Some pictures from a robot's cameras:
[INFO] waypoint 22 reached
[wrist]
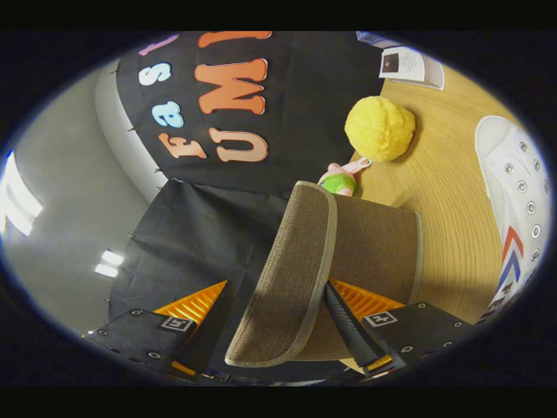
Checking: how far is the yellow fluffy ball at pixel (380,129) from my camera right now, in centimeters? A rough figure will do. About 23 cm.
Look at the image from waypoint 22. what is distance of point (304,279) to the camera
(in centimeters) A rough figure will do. I'd estimate 13 cm.
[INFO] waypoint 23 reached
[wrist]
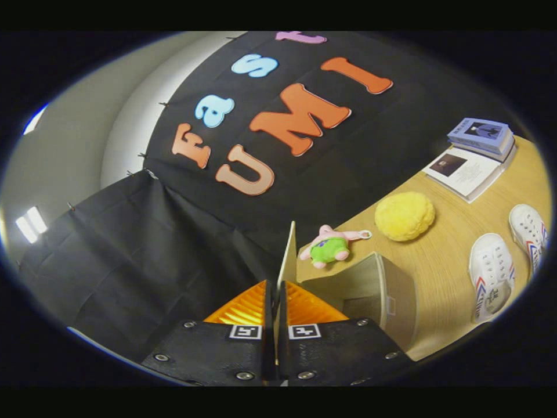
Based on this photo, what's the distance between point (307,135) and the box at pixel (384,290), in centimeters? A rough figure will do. Straight line: 73 cm.
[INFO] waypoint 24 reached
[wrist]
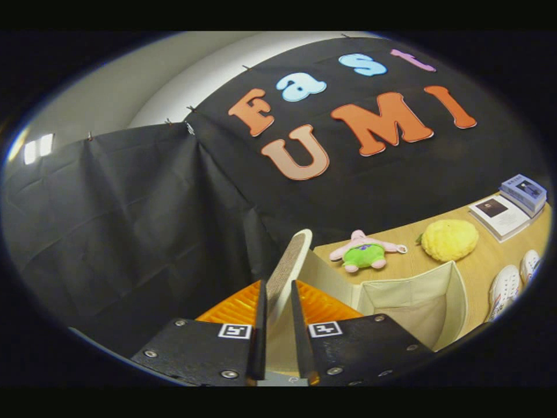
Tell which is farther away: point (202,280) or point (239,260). Point (239,260) is more distant.
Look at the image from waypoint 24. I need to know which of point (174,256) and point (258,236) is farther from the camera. Point (258,236) is deeper.
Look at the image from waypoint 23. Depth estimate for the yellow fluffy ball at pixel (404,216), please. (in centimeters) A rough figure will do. The yellow fluffy ball at pixel (404,216) sits about 37 cm away.
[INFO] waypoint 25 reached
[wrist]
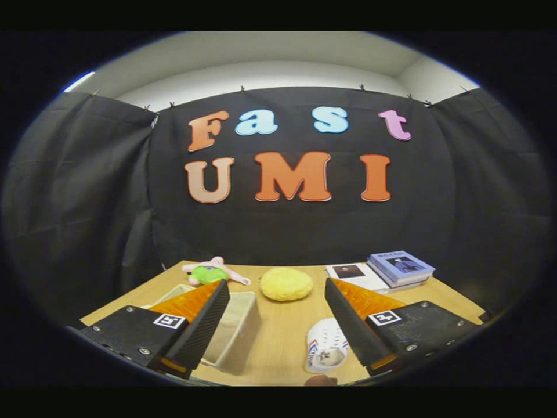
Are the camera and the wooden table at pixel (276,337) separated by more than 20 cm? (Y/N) Y
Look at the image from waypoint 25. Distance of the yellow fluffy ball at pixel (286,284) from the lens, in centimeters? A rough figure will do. I'd estimate 50 cm.
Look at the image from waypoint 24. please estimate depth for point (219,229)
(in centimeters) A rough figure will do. Maybe 96 cm.
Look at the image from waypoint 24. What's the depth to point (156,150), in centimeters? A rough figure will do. It's about 73 cm away.
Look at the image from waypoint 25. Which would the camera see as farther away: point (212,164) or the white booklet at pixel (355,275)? Point (212,164) is more distant.
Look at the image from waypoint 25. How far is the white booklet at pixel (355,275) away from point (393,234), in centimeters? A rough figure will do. My estimate is 41 cm.
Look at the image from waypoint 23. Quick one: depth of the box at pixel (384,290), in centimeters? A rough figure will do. It's about 21 cm away.
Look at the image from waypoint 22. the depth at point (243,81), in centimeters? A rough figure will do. The depth is 59 cm.
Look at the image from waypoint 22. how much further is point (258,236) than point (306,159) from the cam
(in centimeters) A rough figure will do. 17 cm.
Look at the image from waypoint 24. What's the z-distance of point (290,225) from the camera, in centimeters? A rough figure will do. Point (290,225) sits about 108 cm away.
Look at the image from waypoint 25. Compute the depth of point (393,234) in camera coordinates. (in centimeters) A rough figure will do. Roughly 87 cm.
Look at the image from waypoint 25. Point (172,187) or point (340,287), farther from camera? Farther: point (172,187)
